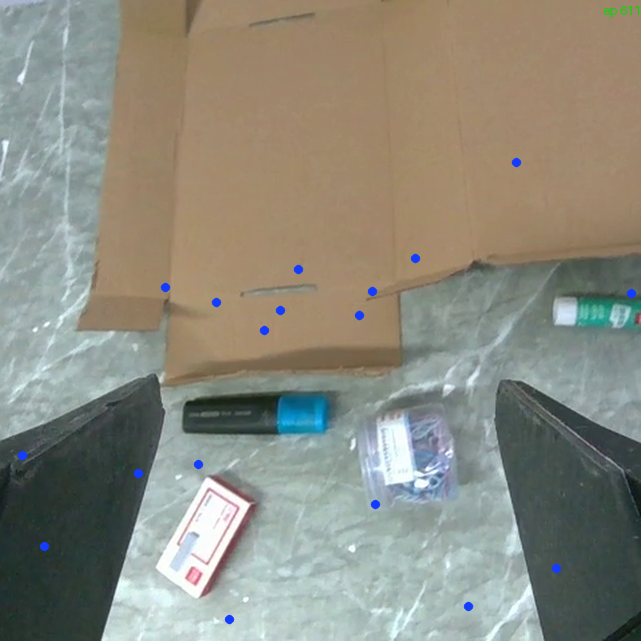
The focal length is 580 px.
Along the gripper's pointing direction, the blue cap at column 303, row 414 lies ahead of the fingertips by 12.1 centimeters.
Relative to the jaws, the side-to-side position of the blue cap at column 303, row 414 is 2.7 centimeters to the left.
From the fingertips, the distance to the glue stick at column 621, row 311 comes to 29.0 centimeters.
